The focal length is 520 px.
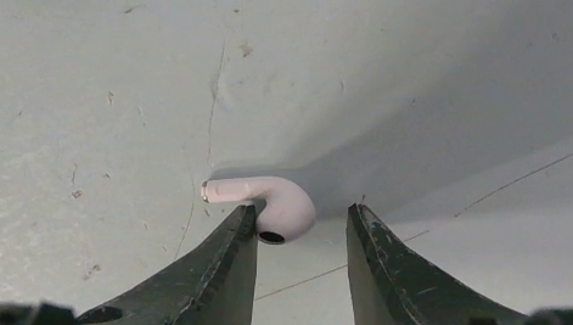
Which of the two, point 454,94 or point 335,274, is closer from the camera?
point 454,94

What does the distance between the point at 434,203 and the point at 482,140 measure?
22mm

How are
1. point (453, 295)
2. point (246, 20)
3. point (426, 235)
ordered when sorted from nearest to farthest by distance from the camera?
point (453, 295), point (246, 20), point (426, 235)

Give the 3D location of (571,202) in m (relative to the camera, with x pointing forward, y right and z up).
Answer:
(0.148, 0.082, -0.012)

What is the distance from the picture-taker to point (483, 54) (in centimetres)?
13.2

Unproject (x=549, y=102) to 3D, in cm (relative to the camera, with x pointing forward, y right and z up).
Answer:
(13.7, 7.0, 1.6)

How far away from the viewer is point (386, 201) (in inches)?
5.88

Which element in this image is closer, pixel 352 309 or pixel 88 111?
pixel 88 111

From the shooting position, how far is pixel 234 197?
0.486 ft

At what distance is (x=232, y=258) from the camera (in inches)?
3.97

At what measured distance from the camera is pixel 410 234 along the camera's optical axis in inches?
6.04

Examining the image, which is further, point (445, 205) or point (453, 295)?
point (445, 205)

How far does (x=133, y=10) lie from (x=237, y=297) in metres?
0.076

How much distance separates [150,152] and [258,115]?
3.2 cm

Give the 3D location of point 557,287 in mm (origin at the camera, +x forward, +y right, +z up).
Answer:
(160, 84, -39)

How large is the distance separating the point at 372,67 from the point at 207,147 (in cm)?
5.0

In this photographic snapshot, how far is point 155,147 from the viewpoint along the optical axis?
0.145m

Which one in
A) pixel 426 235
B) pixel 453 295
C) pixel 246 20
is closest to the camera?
pixel 453 295

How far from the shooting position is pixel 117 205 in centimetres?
15.2

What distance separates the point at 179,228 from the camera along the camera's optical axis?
15.5 cm

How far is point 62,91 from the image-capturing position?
139 millimetres

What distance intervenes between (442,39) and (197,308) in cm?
9.2

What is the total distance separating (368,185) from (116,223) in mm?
74
